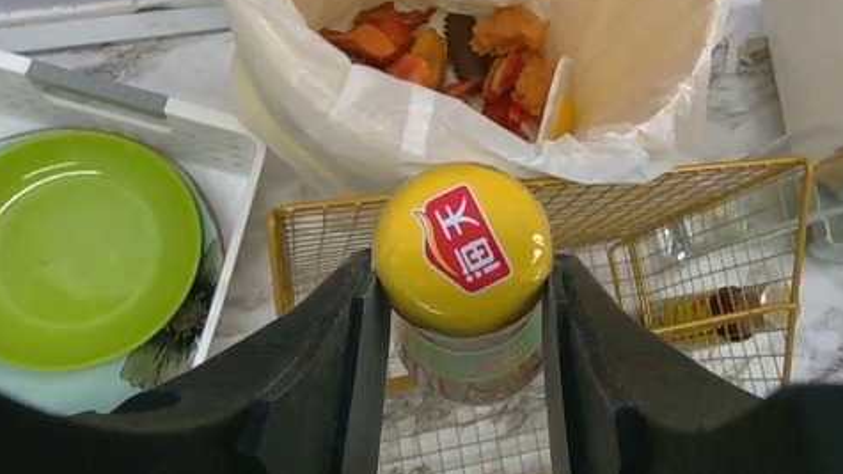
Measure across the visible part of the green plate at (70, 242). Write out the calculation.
Actual size ≈ 15.0 cm
Edges: (67, 132), (67, 370)
Size in pixels = 370 - 132 = 238 px
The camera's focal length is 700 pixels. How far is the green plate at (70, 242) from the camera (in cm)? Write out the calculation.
Depth = focal length · actual size / size in pixels = 700 · 15.0 / 238 = 44.1 cm
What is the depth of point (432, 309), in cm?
12.2
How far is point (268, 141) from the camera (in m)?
0.385
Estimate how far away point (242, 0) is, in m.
0.280
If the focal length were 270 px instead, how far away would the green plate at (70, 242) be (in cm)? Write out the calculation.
Depth = focal length · actual size / size in pixels = 270 · 15.0 / 238 = 17.0 cm
